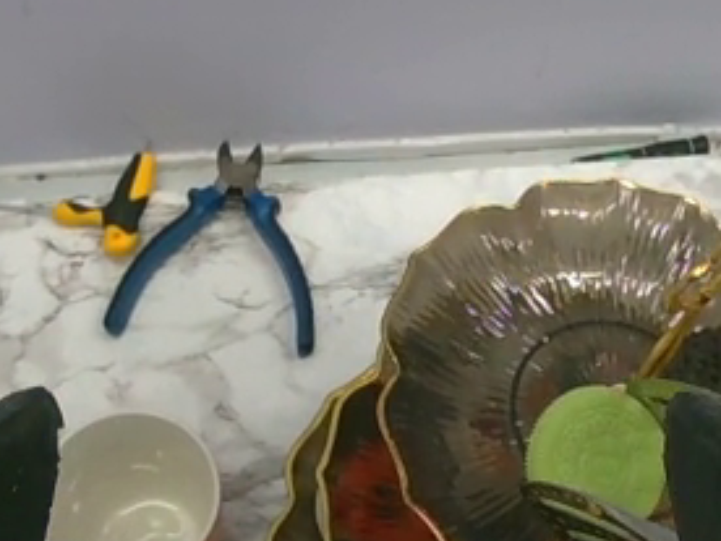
How far from the spot at (675, 181) is the spot at (236, 286) (centimetres)? -> ~30.6 cm
How far does the spot at (675, 181) lie from the point of view of this shot (centimetres)? -> ~69.4 cm
How far into the scene is the spot at (90, 440), counting from the camera (centimetres)? -> ~48.0 cm
Can you estimate how far the spot at (304, 231) is from the spot at (623, 118) (centimetres)? -> ~24.1 cm
How far away does the spot at (304, 231) sit from the point where this was shot (centimetres)? -> ~65.4 cm
Distance of the spot at (236, 286) from camera < 100 cm? Reply YES or NO. -> YES
How far back from the lens is the spot at (623, 118) (centimetres)? -> ~71.2 cm
Compute the depth of the spot at (147, 241) in camera coordinates. Give it in centimetres. -> ~63.5 cm
